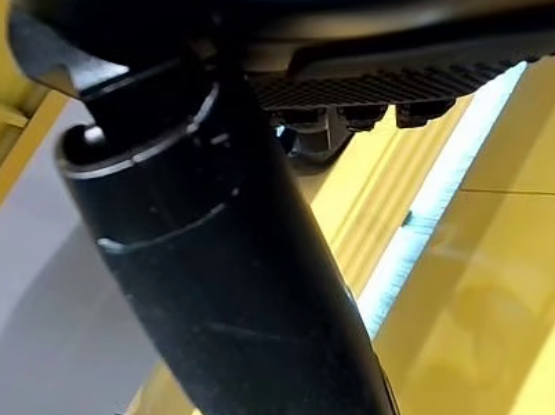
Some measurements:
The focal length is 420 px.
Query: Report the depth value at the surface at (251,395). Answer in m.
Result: Approximately 0.071 m.
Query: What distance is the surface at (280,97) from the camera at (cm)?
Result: The surface at (280,97) sits about 7.3 cm away.
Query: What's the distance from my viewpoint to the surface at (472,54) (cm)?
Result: I'd estimate 6.0 cm.
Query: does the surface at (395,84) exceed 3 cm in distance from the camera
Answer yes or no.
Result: yes
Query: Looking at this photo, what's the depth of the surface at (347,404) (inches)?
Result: Looks like 3.0 in.
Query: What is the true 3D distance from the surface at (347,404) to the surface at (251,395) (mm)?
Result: About 18 mm.
